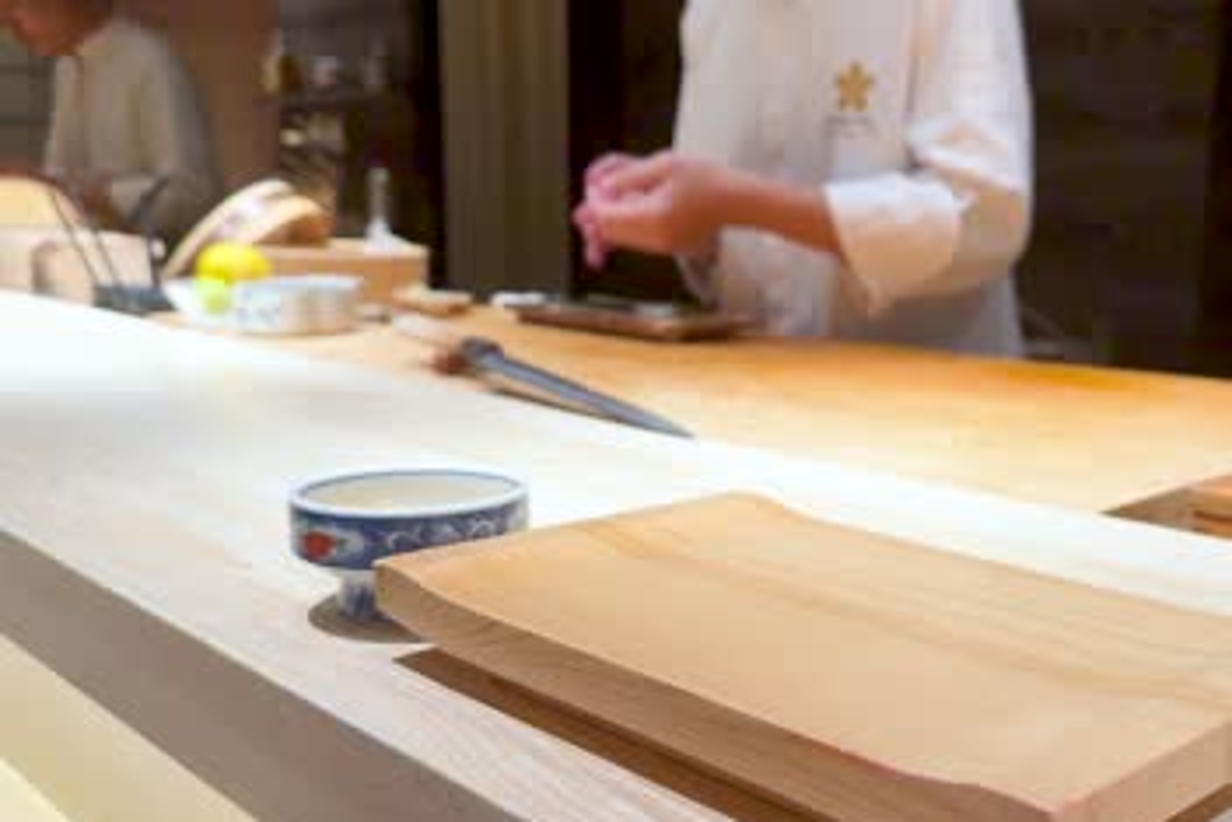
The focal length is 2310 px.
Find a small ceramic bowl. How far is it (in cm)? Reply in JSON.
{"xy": [397, 522], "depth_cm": 79.3}
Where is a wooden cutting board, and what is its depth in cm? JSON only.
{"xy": [890, 673], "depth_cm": 71.3}
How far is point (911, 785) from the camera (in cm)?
66.5
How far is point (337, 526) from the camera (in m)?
0.79
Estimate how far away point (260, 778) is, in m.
0.77
